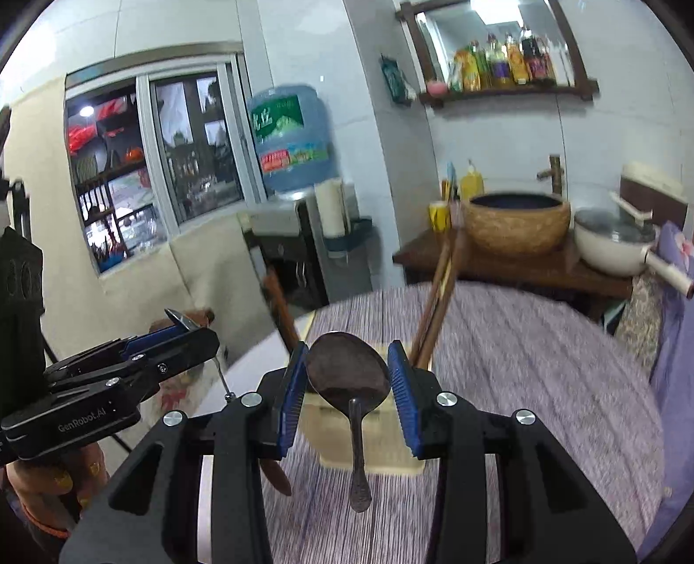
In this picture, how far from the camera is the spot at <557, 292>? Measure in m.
around 0.577 metres
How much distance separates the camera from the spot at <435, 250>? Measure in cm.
around 87.4 centimetres
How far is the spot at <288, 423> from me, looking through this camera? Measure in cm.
around 7.8 centimetres
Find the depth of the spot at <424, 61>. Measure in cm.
around 84.3 centimetres
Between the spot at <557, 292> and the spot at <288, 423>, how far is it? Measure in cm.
around 77.9 centimetres
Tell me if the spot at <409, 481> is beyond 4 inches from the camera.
yes
